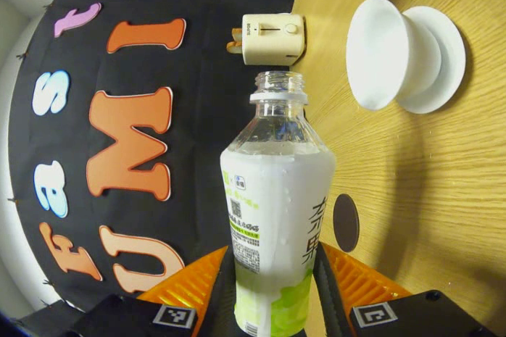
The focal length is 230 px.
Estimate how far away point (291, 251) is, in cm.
10.0
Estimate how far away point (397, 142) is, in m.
0.17
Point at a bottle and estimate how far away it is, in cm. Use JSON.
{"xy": [275, 160], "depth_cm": 8.9}
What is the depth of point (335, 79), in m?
0.32
